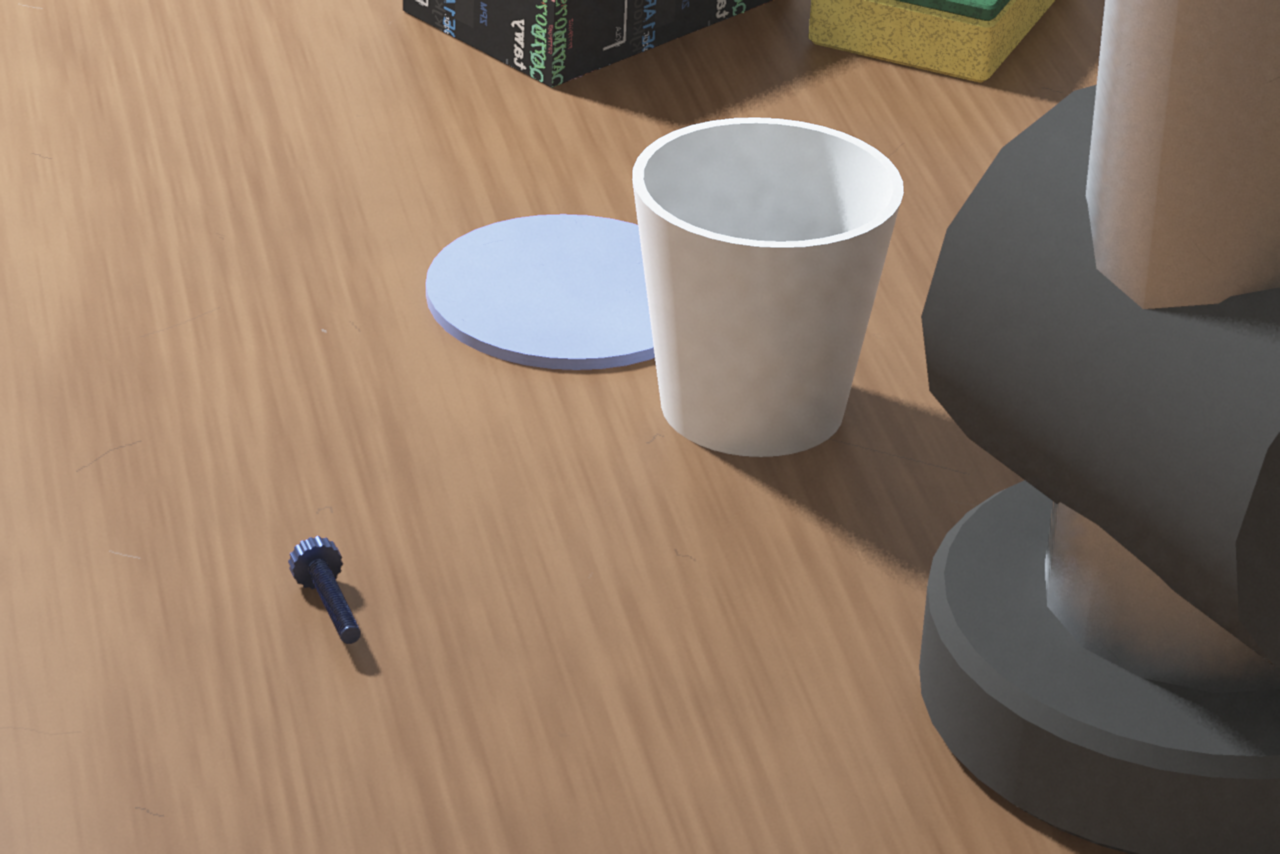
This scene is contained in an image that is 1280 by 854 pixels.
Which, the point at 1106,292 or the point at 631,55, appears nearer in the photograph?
the point at 1106,292

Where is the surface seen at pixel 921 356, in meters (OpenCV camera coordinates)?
(0.087, -0.022, 1.092)

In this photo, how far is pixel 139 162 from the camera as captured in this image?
1178 mm

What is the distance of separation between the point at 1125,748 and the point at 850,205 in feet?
0.771

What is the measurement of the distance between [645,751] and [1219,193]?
0.215 m

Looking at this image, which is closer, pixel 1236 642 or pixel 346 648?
pixel 1236 642

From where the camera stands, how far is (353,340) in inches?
42.79

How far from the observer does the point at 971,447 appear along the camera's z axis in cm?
104.9

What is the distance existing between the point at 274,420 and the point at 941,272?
24.1cm

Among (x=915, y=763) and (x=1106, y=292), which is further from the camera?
(x=915, y=763)

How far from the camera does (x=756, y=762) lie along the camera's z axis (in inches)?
36.08

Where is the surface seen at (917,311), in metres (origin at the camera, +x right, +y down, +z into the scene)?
(0.087, -0.036, 1.116)

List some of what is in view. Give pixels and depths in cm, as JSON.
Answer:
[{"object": "coaster", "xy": [546, 292], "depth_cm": 110.8}]

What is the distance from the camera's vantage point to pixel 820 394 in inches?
40.63

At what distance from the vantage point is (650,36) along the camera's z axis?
126.1 cm

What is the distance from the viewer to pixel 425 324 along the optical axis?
1097 mm

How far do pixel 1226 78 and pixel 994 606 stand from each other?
0.175 m

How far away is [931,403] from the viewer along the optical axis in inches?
42.10
